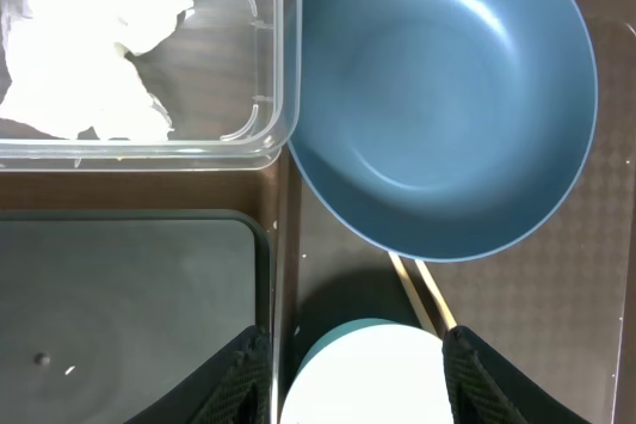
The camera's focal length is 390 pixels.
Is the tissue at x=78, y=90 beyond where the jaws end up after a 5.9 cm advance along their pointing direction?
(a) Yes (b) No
a
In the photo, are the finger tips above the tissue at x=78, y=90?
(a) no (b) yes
a
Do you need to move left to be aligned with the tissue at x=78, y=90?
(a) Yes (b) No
a
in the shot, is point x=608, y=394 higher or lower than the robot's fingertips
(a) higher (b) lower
b
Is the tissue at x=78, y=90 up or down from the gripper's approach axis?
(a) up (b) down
a
